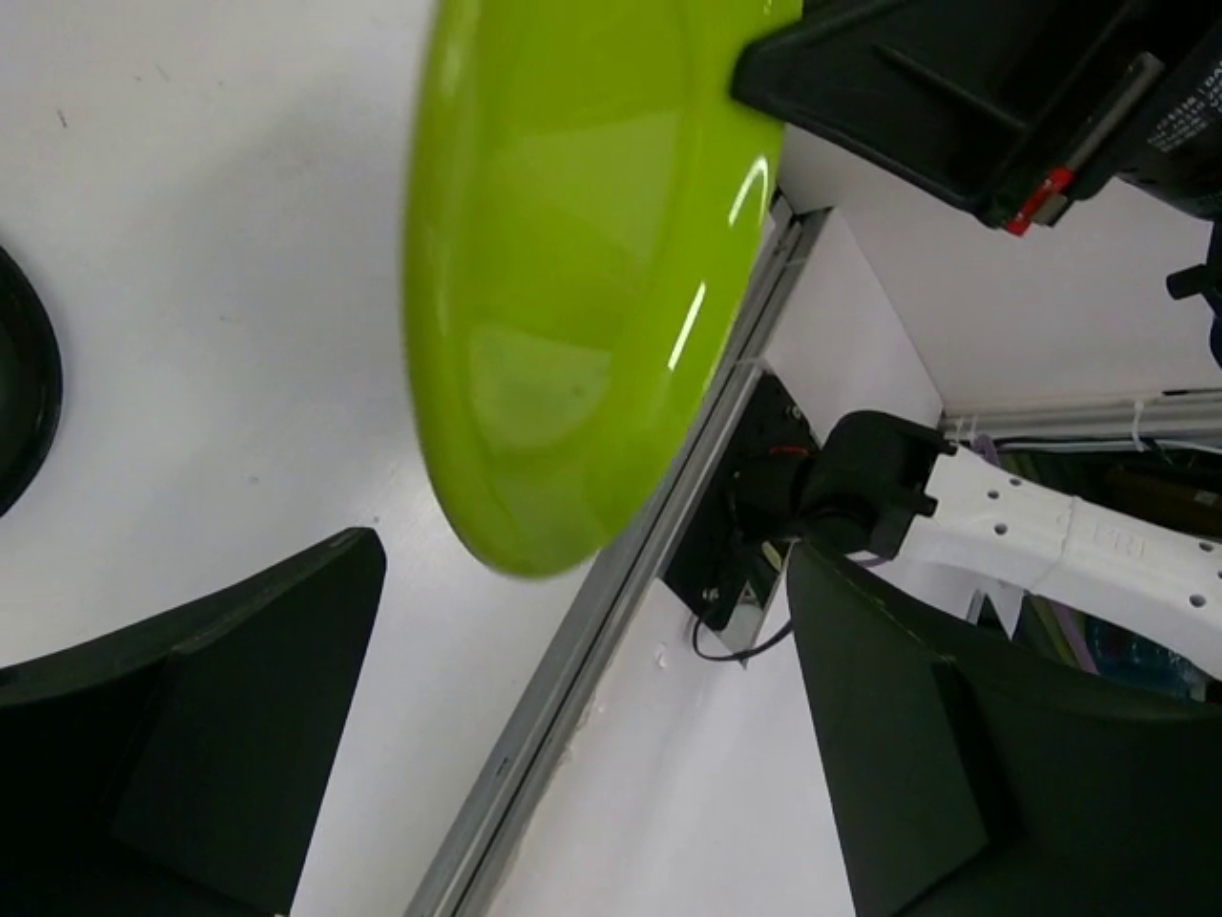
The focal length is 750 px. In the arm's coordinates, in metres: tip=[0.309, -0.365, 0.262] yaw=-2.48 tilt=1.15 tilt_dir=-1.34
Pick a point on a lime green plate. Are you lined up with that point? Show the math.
Lime green plate: at (592, 190)
Where the gripper would land if lowered vertically: (223, 541)
Offset right in the picture: about 0.005 m
Offset up in the picture: about 0.078 m
Picture right, in the arm's axes = (cos(yaw), sin(yaw)) = (cos(-2.48), sin(-2.48)) = (-0.789, -0.614)
Picture up, in the arm's axes = (-sin(yaw), cos(yaw)) = (0.614, -0.789)
Move = offset right * picture right + offset up * picture up = 0.005 * (-0.789, -0.614) + 0.078 * (0.614, -0.789) = (0.044, -0.065) m
New position = tip + move = (0.309, -0.365) + (0.044, -0.065) = (0.353, -0.430) m
Distance to move = sqrt(0.044^2 + (-0.065)^2) = 0.078 m
Lined up (within 0.02 m)? 0.078 >= 0.02, so no
